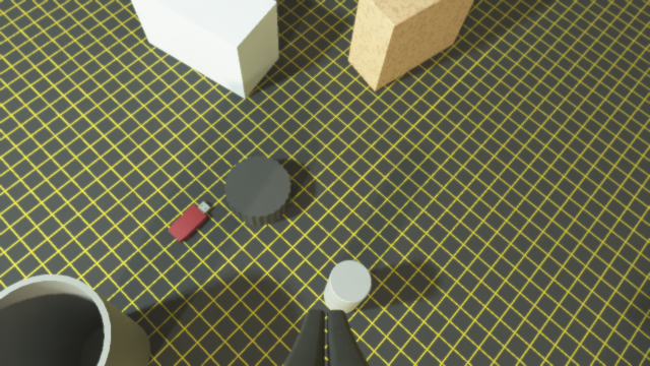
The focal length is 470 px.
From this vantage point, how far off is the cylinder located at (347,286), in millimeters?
Roughly 293 millimeters.
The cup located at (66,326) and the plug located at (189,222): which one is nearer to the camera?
The cup, it seems.
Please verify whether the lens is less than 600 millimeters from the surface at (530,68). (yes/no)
yes
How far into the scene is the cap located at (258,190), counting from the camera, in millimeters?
Maybe 351 millimeters.
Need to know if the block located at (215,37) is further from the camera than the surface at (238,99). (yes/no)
no
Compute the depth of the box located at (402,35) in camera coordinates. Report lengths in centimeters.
Roughly 36.0 centimeters from the viewpoint.
